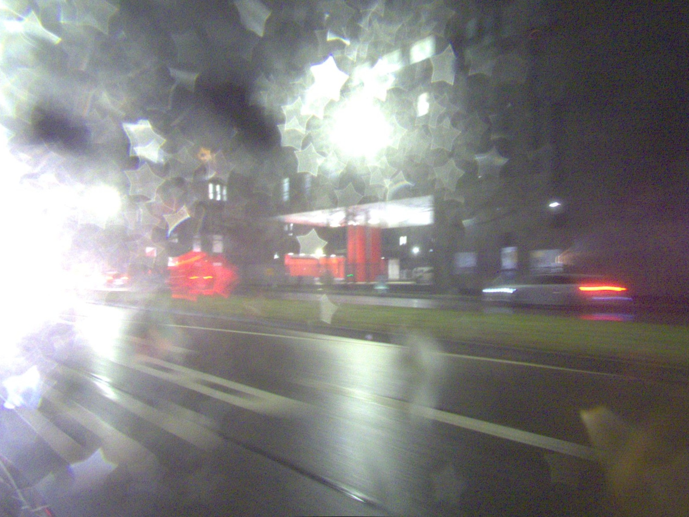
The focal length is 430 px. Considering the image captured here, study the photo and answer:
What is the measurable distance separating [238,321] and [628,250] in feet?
75.8

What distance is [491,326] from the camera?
9.21m

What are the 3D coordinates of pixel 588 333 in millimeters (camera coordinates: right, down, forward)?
(4634, 1389, 8141)

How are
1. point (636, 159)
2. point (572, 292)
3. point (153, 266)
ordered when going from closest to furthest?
point (572, 292) → point (636, 159) → point (153, 266)

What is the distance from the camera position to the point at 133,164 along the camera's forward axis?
6963cm

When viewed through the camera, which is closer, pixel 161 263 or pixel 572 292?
pixel 572 292

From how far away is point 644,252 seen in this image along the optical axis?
23.9m

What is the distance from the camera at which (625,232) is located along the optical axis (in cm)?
2448

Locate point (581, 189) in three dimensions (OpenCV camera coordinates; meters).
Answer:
(14.39, -4.04, 26.00)

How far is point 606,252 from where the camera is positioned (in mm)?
25064

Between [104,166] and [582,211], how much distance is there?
78508mm

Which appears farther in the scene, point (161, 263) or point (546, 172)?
point (161, 263)

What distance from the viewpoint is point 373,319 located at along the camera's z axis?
10.7 m

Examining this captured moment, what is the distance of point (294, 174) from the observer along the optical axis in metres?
43.5

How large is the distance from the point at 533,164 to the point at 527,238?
4698mm

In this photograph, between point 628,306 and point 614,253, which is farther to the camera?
point 614,253

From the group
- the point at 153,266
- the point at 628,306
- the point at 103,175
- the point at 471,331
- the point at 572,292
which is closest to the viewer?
the point at 471,331

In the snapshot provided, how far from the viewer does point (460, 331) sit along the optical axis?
338 inches

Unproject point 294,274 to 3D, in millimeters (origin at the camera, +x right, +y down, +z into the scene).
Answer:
(-5056, 1531, 43199)

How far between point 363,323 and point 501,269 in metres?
22.1

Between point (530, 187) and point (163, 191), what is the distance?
51718mm

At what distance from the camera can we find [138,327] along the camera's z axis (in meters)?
11.1

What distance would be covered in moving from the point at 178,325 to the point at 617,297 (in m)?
14.9
